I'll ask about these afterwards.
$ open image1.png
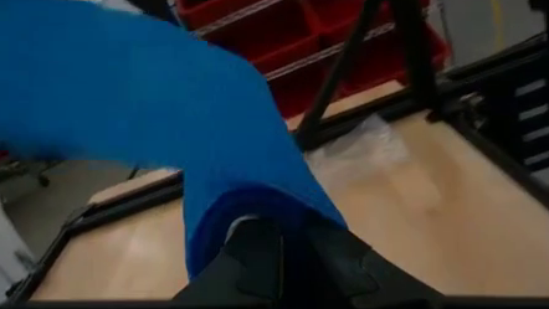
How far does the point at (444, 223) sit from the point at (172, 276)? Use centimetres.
35.4 centimeters

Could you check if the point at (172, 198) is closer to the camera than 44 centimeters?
No

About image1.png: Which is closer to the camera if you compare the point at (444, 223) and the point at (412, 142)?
The point at (444, 223)

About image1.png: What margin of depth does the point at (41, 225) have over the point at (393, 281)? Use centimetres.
281.5 centimeters

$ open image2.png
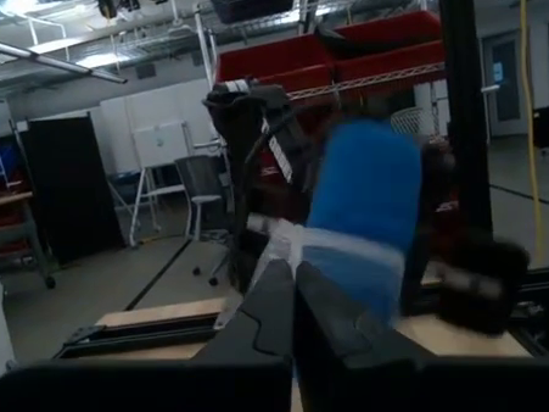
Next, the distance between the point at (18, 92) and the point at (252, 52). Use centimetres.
456.8 centimeters

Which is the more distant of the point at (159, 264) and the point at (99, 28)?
The point at (99, 28)

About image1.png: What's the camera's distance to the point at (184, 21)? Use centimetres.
183.2 centimeters

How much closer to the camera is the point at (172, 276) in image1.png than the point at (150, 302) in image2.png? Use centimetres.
229.5 centimeters

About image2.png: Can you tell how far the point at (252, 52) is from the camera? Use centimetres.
196.3 centimeters

